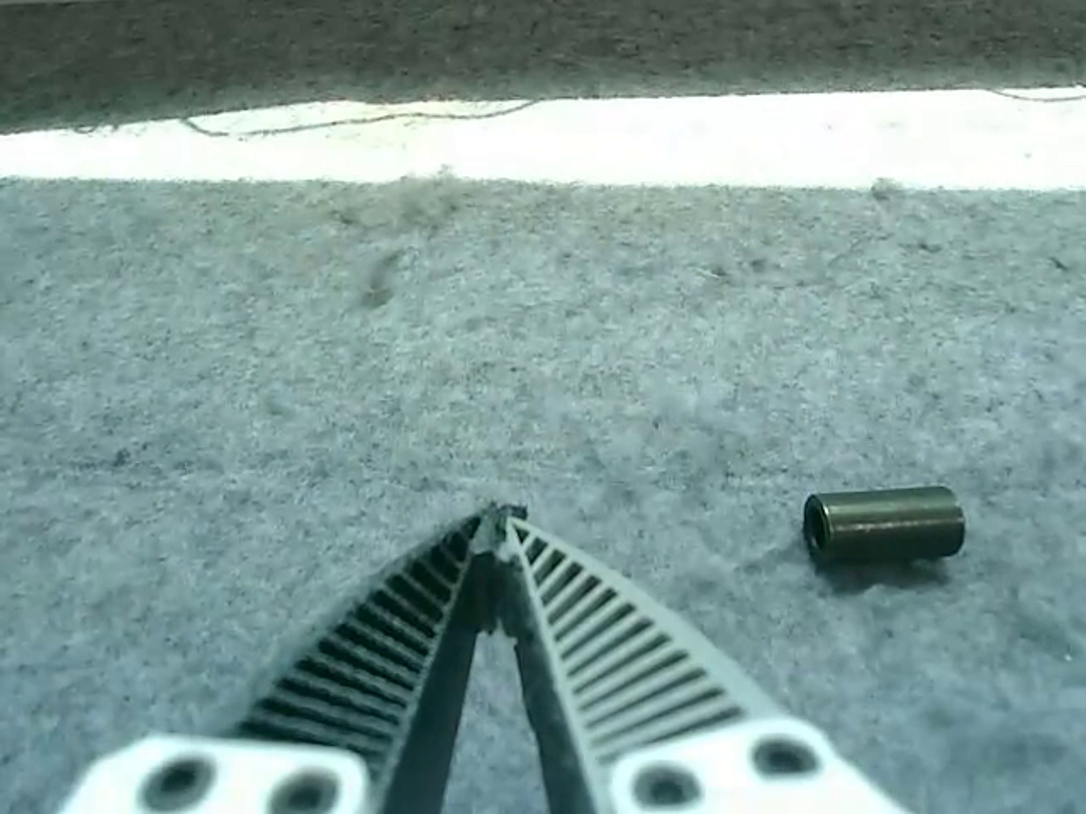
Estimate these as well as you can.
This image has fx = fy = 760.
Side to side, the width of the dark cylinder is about eighteen millimetres.
